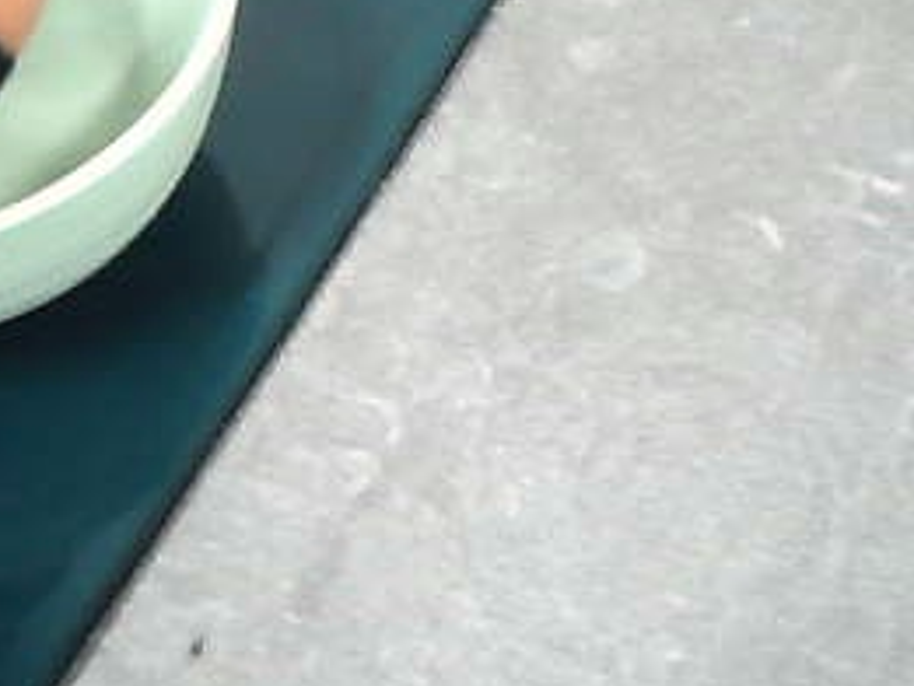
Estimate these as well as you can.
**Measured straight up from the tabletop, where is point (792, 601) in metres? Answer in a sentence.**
Its height is 0.000 metres.

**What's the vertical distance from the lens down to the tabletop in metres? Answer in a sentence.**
The camera is at 0.258 metres.

